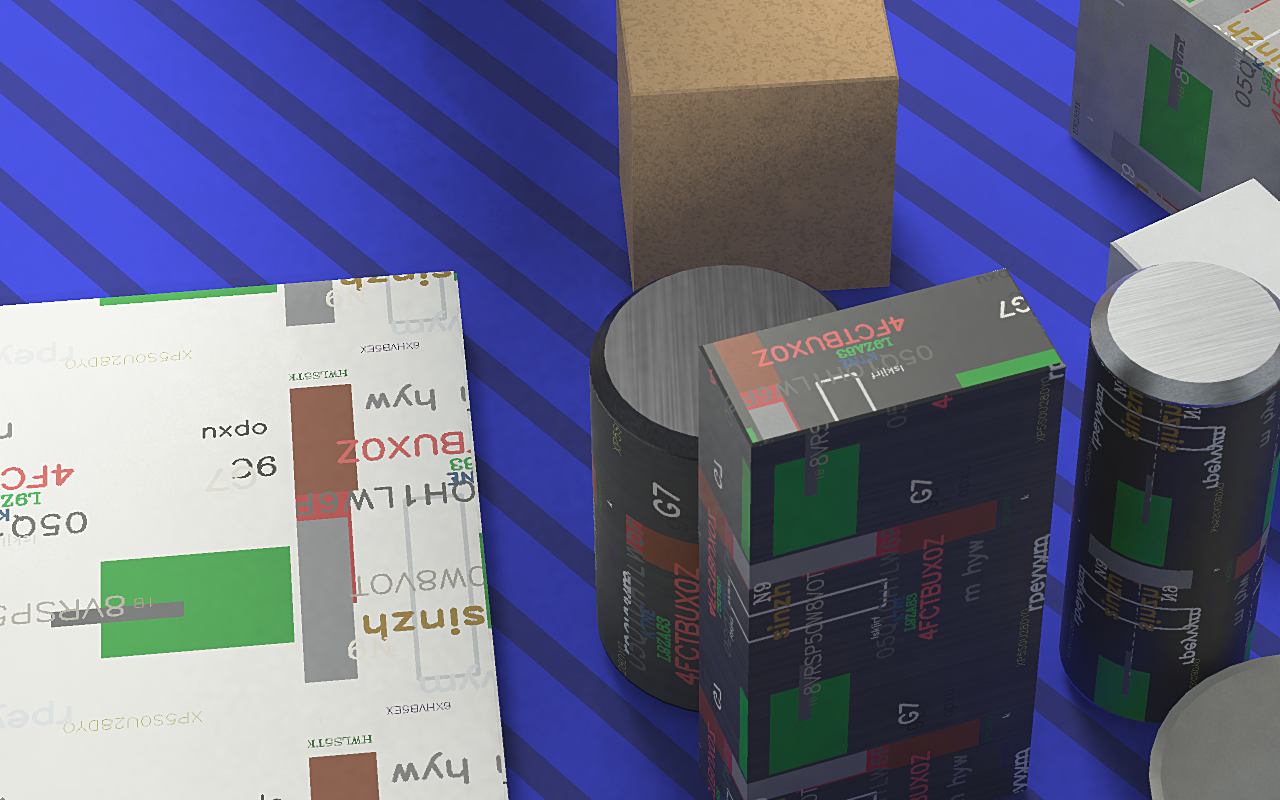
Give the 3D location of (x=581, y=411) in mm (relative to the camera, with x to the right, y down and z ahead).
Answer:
(-18, 3, 1167)

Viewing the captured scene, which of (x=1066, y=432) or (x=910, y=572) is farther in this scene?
(x=1066, y=432)

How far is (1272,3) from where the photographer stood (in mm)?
1169

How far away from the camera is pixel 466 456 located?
1.124m

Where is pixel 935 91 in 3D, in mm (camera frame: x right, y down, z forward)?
(97, -101, 1269)

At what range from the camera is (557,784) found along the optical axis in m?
1.066

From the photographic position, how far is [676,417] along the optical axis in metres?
1.011

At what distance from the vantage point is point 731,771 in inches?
40.59

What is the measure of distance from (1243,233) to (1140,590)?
0.151m

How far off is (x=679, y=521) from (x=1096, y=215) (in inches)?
10.15

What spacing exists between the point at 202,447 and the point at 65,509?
0.045 metres

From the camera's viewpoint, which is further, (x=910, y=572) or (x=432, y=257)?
(x=432, y=257)

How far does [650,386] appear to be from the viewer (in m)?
1.019

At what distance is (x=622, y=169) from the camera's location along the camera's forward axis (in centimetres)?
121.7

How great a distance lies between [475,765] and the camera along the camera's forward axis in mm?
1043

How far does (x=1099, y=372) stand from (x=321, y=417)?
0.828 feet

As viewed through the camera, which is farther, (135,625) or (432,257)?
(432,257)

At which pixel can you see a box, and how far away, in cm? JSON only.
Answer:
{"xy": [758, 137], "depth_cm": 115.5}
